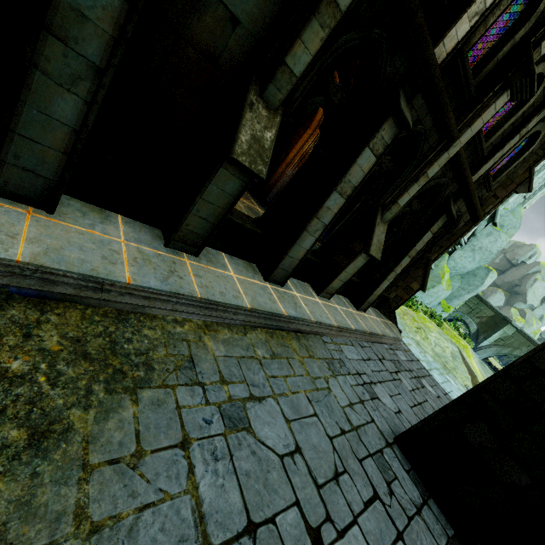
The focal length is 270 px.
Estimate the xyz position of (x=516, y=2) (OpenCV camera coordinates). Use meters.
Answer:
(7.19, -7.94, 8.03)

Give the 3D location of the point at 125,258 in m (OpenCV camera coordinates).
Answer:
(-2.14, -0.21, 3.98)

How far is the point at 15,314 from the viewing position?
8.99 ft

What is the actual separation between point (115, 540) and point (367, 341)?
27.7ft

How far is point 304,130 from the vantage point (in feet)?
33.0

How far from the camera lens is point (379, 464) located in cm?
478

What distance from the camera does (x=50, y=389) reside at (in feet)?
8.13

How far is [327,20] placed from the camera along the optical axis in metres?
3.97

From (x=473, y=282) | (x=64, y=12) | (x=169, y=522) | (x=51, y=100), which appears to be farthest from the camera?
(x=473, y=282)

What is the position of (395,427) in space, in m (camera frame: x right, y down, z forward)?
(2.77, 3.50, 6.13)

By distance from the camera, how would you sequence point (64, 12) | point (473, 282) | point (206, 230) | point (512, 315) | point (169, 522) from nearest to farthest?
point (169, 522)
point (64, 12)
point (206, 230)
point (473, 282)
point (512, 315)

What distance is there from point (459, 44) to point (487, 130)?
3940 millimetres

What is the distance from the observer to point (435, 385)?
1079 centimetres

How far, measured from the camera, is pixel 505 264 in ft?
190

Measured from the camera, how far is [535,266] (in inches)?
2063

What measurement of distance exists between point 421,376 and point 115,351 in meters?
10.8

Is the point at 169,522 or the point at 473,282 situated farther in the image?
the point at 473,282

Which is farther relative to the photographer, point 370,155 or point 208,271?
point 370,155

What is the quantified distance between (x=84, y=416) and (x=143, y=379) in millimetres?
672

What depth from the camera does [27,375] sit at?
2.44m

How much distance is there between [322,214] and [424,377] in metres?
8.41

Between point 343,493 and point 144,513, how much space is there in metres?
2.77

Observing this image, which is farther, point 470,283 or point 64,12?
point 470,283
